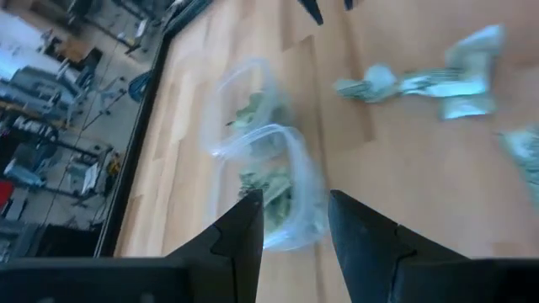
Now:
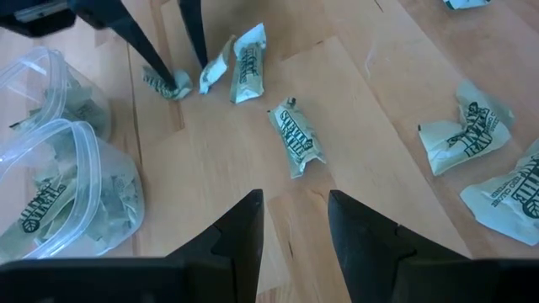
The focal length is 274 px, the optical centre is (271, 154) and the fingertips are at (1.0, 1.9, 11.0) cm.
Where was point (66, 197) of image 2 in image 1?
[270, 194]
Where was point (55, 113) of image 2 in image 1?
[263, 116]
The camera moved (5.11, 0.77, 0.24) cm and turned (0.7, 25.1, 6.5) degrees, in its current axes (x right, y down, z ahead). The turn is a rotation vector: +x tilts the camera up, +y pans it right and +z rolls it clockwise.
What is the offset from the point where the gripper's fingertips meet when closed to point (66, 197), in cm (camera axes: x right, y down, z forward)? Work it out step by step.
Match in image 1: (270, 194)
Lens distortion: small
Without the rotation = (270, 194) rotated by (-0.7, -25.1, -6.5) degrees = (147, 209)
Disparity in x = 147 − 66 = 81 px
Pixels from centre = 147 − 271 = -124 px
Depth = (focal length × move right − pixels from centre × move ahead) / disparity = (274 × 5.11 − (-124) × 0.24) / 81 = (1400.14 − (-29.76)) / 81 = 1429.9 / 81 = 17.7 cm
Right of the camera ≈ -13.5 cm
Down from the camera ≈ 2.8 cm
From the fingertips = (right, down, depth) − fingertips = (-13.5, 2.8, 17.7) − (1.0, 1.9, 11.0) = (-14.5, 0.9, 6.7) cm
Would the fingertips close on that exact spot? no
